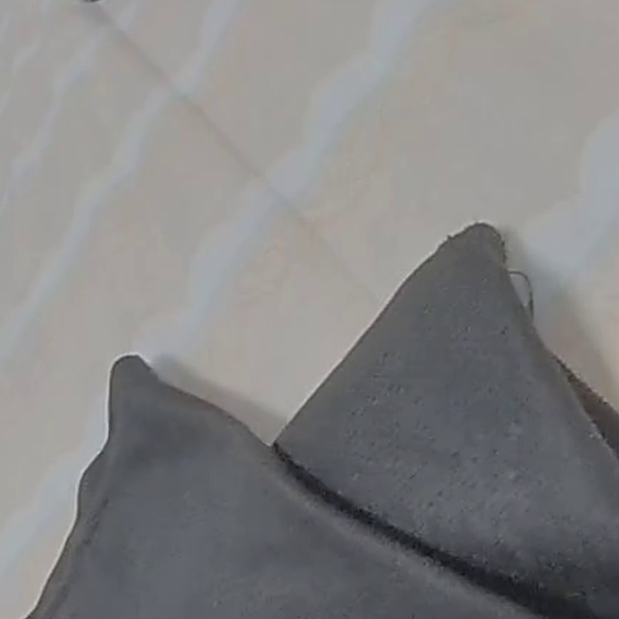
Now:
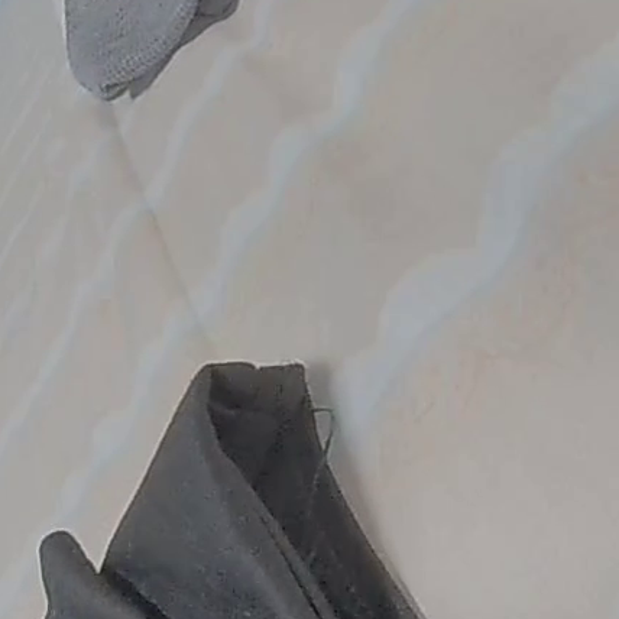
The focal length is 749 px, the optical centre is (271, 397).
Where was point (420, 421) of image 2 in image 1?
out of view
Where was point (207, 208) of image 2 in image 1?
[278, 83]
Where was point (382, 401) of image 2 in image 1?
[595, 253]
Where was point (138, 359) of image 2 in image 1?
[195, 251]
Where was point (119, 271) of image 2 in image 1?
[147, 164]
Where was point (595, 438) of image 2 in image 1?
out of view
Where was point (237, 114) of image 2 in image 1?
out of view
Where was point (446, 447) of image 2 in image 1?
out of view
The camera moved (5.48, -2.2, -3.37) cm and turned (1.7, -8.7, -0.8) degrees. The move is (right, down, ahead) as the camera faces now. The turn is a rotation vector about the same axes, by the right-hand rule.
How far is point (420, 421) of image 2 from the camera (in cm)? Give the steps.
Match in image 1: out of view, so can't triangulate
Depth ≈ 14.2 cm
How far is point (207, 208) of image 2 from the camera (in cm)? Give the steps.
Match in image 1: (278, 83)
Lens distortion: too large to triangulate
Depth ≈ 23.7 cm
